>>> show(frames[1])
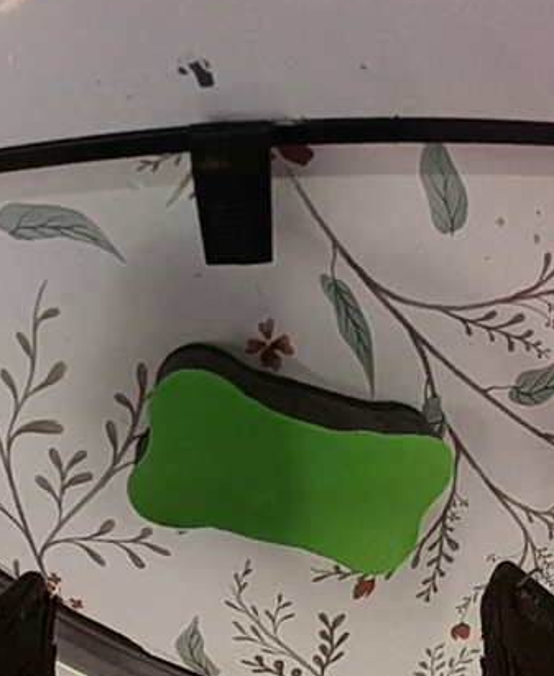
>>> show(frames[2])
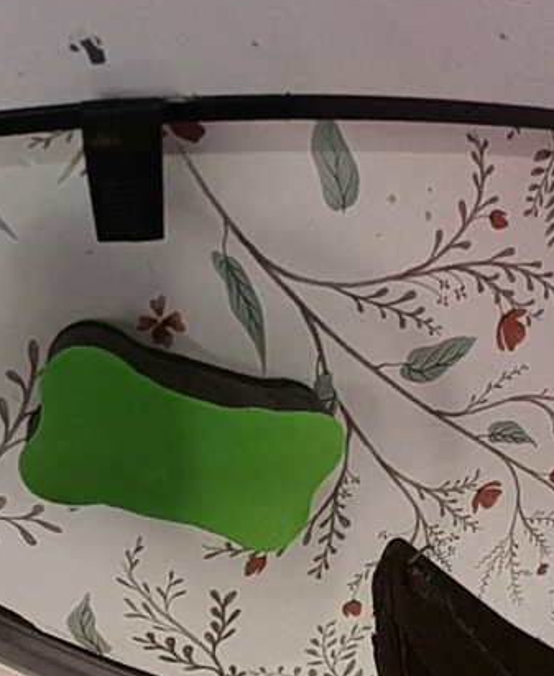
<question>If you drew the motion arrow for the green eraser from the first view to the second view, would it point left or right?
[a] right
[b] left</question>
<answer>b</answer>
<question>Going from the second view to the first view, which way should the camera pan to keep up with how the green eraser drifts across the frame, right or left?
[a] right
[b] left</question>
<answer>a</answer>
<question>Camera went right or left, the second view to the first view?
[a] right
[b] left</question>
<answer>b</answer>
